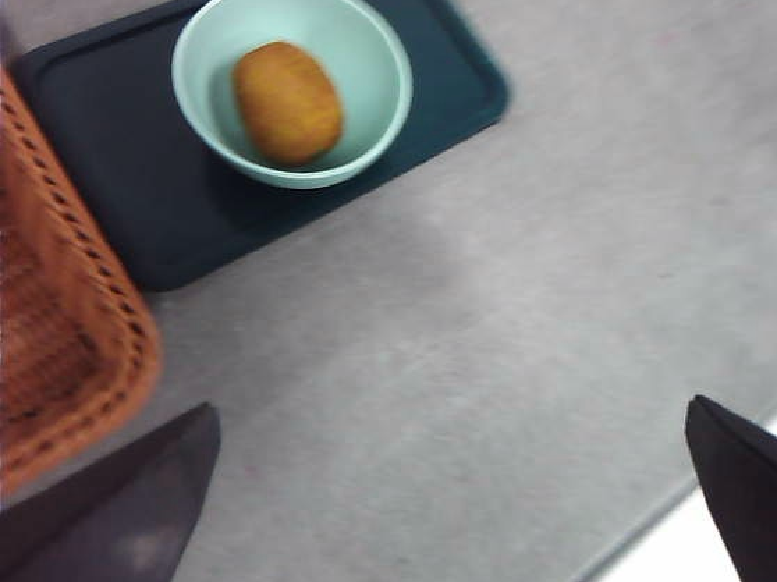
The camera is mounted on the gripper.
### Looking down from my wrist, is the mint-teal bowl at column 311, row 14 off to my left? Reply YES or NO.
YES

### Which way must you shift to be aligned with the brown wicker basket at column 78, row 334: left or right?
left

### Can you tell how far the dark tray at column 177, row 215 is from the camera? No need to be exact.
361 millimetres

### Is moving up or moving down in the wrist cam view what aims the gripper at the mint-teal bowl at column 311, row 14?
up

